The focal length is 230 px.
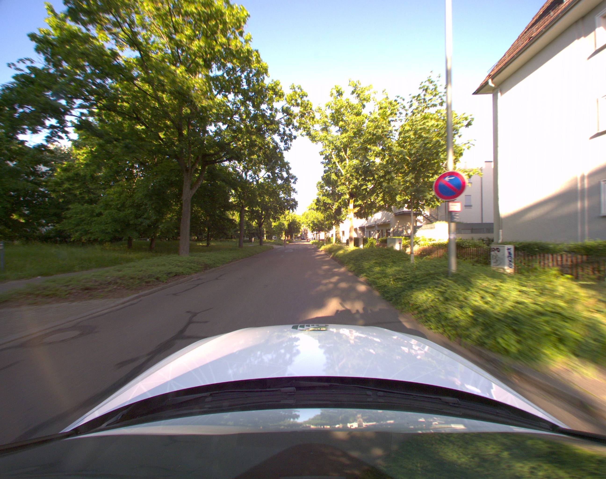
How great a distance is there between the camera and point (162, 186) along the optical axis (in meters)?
15.5

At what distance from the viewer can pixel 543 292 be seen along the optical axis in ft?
11.9

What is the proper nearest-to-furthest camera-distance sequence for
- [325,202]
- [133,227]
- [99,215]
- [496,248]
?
[496,248] < [133,227] < [99,215] < [325,202]

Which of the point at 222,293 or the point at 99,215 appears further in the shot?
the point at 99,215

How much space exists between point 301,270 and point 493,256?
775 cm

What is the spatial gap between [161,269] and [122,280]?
1.75 m

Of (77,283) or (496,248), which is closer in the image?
(77,283)

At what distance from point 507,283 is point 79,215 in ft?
74.2

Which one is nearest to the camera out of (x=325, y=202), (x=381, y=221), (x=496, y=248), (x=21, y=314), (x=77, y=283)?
(x=21, y=314)

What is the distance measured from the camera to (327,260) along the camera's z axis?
15769 millimetres

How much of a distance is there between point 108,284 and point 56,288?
1.02m

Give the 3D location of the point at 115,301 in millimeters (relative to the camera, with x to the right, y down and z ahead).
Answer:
(-4931, 1598, 5823)

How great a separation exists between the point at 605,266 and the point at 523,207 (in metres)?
7.01

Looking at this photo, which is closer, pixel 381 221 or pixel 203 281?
pixel 203 281

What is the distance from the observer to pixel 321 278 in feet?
27.5

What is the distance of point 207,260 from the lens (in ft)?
38.9

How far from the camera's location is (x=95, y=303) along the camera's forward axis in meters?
5.60

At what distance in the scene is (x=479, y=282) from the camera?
414cm

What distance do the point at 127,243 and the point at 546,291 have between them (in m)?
35.3

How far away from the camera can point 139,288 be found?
702 centimetres

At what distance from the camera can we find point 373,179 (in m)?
8.55

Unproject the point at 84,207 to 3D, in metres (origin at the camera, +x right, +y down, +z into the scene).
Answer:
(-14.94, -2.05, 15.18)

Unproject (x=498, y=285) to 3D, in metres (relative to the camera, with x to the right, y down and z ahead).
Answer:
(3.32, 0.80, 3.93)
